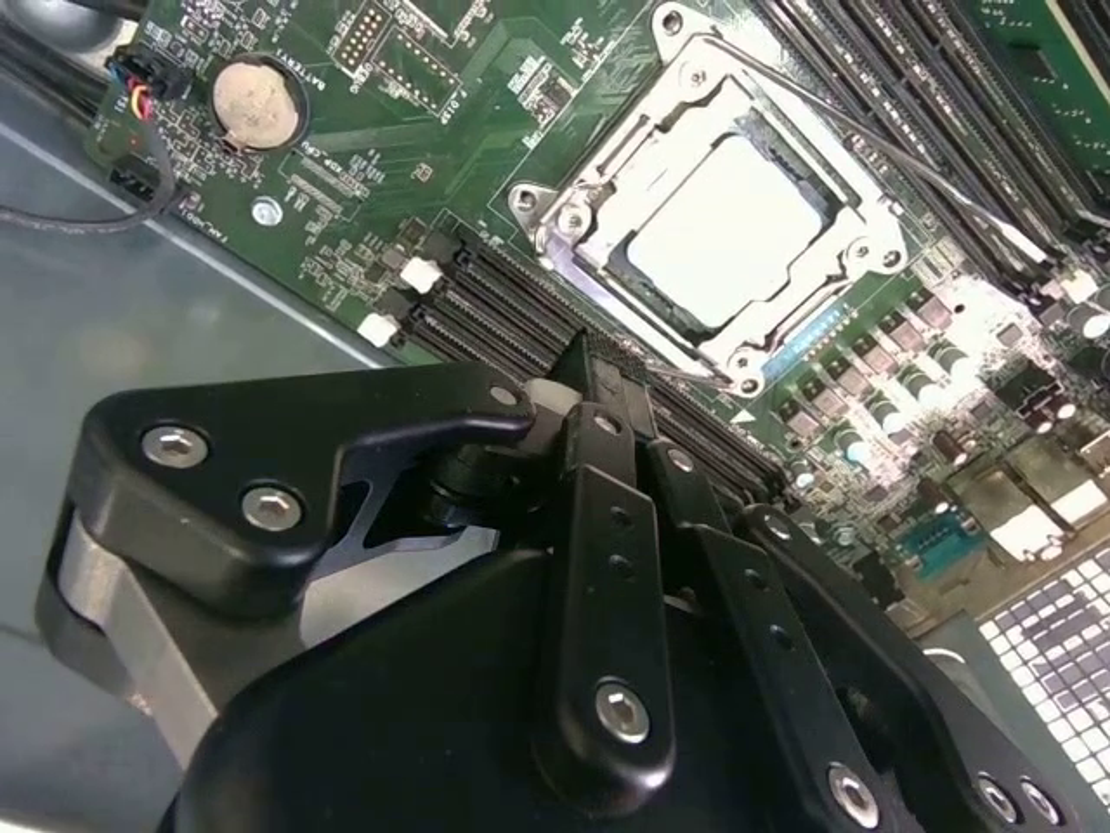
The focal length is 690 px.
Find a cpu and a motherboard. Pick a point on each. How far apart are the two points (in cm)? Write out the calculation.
Cpu: pixel (737, 228), depth: about 18.8 cm
Motherboard: pixel (432, 106), depth: about 17.5 cm
Difference in the image plane: about 8.6 cm
Depth difference = 18.8 - 17.5 = 1.3 cm
Total distance = sqrt(difference in the image plane^2 + depth difference^2) = sqrt(8.6^2 + 1.3^2) = 8.7 cm
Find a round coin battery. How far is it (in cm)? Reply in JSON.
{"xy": [261, 98], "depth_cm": 16.6}
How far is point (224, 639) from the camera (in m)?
0.069
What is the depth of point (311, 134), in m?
0.177
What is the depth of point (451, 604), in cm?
7.7
